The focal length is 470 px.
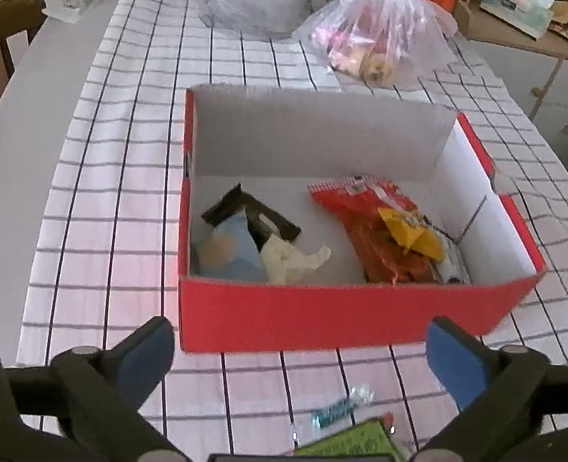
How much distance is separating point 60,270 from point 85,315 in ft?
0.171

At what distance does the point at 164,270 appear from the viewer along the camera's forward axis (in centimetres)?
39.3

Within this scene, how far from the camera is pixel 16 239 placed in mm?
385

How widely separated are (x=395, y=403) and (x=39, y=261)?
0.320 metres

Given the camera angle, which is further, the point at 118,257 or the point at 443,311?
the point at 118,257

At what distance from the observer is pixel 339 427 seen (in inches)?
12.91

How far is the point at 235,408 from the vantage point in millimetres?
326

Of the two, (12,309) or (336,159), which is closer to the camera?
(12,309)

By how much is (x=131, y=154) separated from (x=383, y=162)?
26.7 cm

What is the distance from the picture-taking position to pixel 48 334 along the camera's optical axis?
33.4 centimetres

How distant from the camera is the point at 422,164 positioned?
1.627 feet

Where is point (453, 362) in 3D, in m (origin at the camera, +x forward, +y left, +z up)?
(0.115, -0.044, -0.035)

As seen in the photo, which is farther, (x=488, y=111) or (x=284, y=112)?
(x=488, y=111)

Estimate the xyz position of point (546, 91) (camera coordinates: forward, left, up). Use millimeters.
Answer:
(954, -619, 326)

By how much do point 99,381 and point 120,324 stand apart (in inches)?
11.38

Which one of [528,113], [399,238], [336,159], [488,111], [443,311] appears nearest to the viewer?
[443,311]

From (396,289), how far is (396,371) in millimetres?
110

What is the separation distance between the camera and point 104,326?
0.349 metres

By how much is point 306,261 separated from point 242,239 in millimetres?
56

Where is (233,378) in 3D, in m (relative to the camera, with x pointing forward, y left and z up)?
(0.341, 0.038, -0.111)

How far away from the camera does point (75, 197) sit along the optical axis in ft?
1.399

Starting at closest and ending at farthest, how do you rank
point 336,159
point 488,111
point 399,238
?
point 399,238, point 336,159, point 488,111

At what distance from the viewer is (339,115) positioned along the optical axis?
17.30 inches
